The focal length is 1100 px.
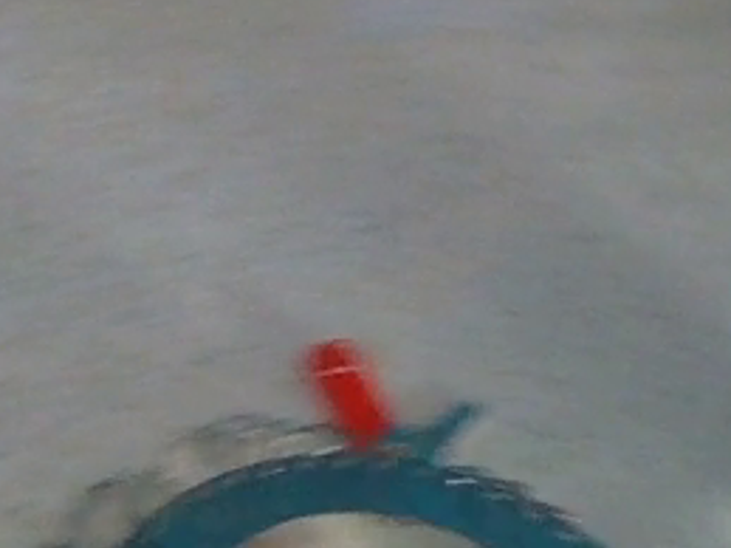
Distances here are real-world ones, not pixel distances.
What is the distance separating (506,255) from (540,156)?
0.078 m

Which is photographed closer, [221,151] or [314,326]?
[314,326]

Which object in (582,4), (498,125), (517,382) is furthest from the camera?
(582,4)

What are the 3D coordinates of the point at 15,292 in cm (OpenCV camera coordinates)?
(-10.8, 0.6, 33.1)

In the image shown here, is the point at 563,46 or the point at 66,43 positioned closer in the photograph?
the point at 66,43

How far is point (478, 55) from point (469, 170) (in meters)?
0.094

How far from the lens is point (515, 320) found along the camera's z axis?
1.398 feet

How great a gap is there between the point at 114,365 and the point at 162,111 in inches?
5.03

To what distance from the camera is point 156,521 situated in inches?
11.42

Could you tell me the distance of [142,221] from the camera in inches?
14.78

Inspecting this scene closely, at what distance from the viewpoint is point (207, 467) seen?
32.1 centimetres

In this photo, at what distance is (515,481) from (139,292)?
13.8 cm

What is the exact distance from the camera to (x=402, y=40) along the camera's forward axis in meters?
0.529

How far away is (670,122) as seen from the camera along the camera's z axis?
1.916 feet

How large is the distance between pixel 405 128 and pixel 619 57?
18.5cm

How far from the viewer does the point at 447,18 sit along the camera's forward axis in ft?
1.845

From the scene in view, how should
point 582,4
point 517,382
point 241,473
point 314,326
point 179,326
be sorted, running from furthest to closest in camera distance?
point 582,4 → point 517,382 → point 314,326 → point 179,326 → point 241,473

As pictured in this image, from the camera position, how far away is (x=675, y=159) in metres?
0.560

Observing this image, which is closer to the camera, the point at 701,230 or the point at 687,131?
the point at 701,230

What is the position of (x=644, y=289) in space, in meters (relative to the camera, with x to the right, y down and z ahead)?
(0.115, 0.006, 0.475)

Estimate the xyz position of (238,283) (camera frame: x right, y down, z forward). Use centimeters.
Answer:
(-4.4, 0.3, 37.6)

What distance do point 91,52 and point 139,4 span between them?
0.046 m

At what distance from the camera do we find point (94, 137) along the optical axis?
15.51 inches
